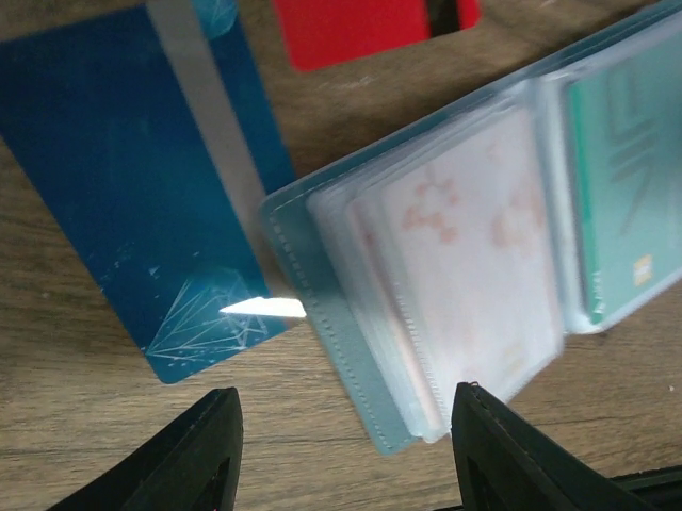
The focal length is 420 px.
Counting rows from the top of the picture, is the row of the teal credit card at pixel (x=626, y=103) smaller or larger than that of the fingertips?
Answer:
Smaller
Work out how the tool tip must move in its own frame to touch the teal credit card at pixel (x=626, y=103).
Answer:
8.3 cm to the right, 6.2 cm up, 5.9 cm forward
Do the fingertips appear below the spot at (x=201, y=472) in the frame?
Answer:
No
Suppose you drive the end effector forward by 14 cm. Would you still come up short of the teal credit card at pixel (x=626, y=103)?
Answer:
No
